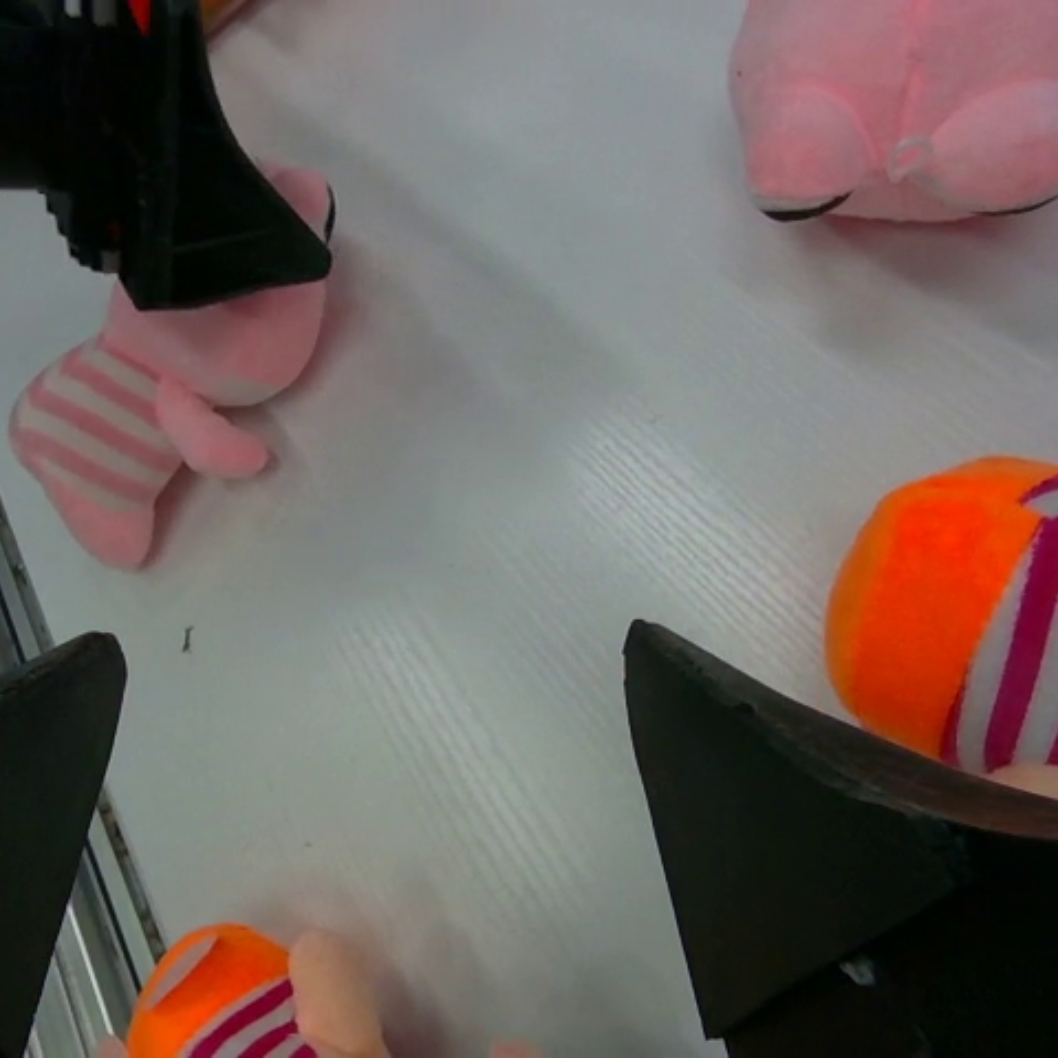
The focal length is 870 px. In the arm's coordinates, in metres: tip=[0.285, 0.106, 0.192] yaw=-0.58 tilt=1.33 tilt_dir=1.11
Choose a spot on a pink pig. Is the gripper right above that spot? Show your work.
Pink pig: pixel (878, 109)
Where the gripper would land: (628, 782)
Offset right in the picture ~ 0.112 m
Offset up in the picture ~ 0.164 m
Picture right, in the arm's axes = (cos(yaw), sin(yaw)) = (cos(-0.58), sin(-0.58)) = (0.836, -0.548)
Picture up, in the arm's axes = (-sin(yaw), cos(yaw)) = (0.548, 0.836)
Move = offset right * picture right + offset up * picture up = 0.112 * (0.836, -0.548) + 0.164 * (0.548, 0.836) = (0.184, 0.076) m
Target = tip + move = (0.285, 0.106) + (0.184, 0.076) = (0.469, 0.182) m
Length of the move = sqrt(0.184**2 + 0.076**2) = 0.199 m
Lined up (within 0.02 m)? 0.199 >= 0.02, so no
